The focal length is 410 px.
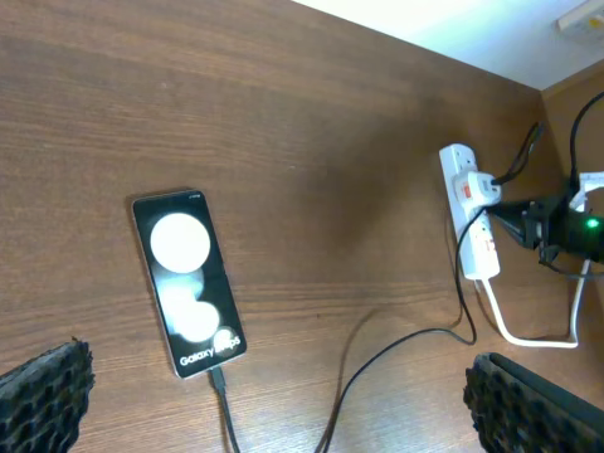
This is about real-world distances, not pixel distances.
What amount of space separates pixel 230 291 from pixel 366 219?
0.214 m

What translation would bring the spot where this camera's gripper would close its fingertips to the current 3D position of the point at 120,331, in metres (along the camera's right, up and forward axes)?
(-0.149, -0.055, 0.243)

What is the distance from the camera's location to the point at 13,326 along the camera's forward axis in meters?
0.298

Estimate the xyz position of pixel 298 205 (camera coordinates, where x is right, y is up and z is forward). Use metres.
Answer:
(-0.004, 0.024, 0.475)

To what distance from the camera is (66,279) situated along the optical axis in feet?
1.069

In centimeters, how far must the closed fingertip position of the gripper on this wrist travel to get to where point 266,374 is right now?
32.7

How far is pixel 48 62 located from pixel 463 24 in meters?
0.604

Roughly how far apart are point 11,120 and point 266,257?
26.0 centimetres

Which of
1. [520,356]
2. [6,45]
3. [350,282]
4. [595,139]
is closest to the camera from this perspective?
[6,45]

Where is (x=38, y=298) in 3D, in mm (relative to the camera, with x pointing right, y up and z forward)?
(-207, -57, 311)

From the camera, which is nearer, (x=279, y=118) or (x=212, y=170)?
(x=212, y=170)

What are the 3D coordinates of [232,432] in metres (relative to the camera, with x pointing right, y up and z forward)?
(-0.064, -0.186, 0.366)

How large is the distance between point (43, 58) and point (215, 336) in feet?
0.978

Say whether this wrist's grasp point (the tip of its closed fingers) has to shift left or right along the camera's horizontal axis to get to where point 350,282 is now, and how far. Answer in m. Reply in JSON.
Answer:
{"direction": "right", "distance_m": 0.061}

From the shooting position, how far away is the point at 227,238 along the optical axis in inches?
16.31

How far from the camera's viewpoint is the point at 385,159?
22.88 inches

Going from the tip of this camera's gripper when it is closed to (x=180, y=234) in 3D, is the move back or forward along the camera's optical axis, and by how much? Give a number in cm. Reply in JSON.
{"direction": "forward", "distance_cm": 28.6}

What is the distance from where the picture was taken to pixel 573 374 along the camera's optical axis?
714mm

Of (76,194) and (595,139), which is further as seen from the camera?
(595,139)

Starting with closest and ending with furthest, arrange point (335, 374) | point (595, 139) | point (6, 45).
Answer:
point (6, 45) < point (335, 374) < point (595, 139)

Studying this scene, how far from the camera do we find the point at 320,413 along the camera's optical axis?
423 mm

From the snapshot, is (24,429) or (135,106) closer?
(24,429)

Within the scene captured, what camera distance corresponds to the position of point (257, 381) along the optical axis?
394mm

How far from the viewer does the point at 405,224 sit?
569 millimetres

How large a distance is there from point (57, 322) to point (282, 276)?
8.42 inches

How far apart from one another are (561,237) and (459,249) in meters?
0.130

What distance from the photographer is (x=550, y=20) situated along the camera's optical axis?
0.688 metres
